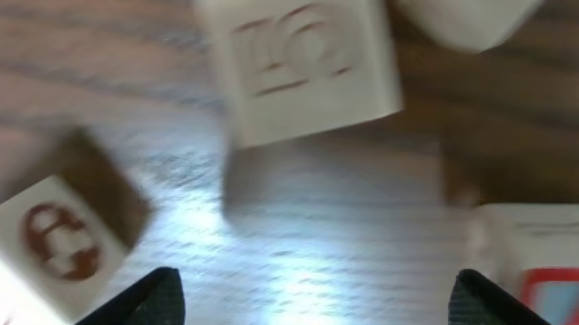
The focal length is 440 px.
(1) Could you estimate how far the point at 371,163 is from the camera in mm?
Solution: 110
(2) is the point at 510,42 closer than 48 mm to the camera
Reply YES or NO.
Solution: NO
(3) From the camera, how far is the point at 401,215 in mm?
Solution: 114
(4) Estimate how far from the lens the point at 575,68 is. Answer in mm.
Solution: 99
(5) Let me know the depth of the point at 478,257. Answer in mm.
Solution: 111
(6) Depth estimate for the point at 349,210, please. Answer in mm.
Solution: 115
